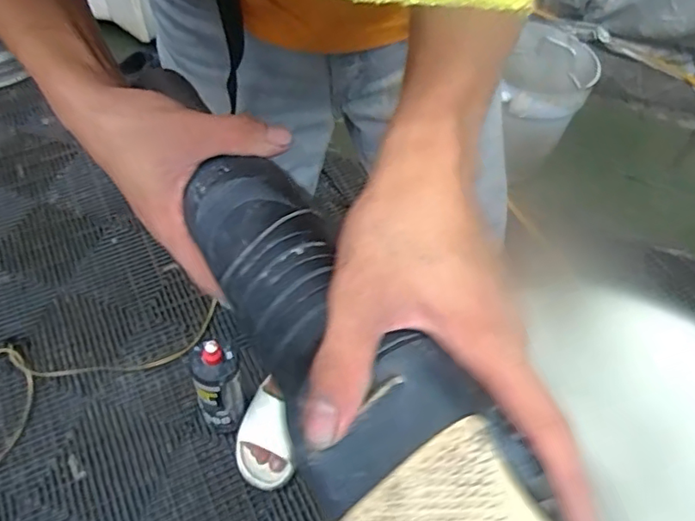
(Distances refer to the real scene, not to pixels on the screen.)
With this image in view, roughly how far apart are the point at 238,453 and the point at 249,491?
70 millimetres

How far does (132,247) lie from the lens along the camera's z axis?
1343mm

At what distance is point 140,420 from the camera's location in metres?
1.113

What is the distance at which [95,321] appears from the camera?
4.057 feet

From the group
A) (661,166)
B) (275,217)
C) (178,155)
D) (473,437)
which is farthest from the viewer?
(661,166)

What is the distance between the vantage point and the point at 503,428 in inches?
8.14

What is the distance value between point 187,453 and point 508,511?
39.19 inches

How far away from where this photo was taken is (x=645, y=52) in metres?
1.869

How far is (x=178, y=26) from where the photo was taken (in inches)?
21.35

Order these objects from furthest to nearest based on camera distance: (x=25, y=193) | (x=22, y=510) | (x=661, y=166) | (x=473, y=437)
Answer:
(x=661, y=166)
(x=25, y=193)
(x=22, y=510)
(x=473, y=437)

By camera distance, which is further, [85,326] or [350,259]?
[85,326]

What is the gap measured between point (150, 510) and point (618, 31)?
1857 mm

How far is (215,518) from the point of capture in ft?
3.323

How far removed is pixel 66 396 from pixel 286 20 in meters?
0.934

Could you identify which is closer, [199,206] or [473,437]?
[473,437]

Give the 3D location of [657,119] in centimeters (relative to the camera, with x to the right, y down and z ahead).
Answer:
(95.5, -43.6, 177.4)

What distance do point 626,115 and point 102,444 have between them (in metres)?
1.694

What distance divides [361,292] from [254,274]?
2.87 inches

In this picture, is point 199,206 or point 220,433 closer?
point 199,206

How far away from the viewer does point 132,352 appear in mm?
1198

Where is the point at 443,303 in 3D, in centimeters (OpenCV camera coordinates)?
(3.8, 1.7, 22.6)

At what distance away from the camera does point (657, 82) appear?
184.6cm

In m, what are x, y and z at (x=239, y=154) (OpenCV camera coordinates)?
(-0.060, -0.059, 0.322)
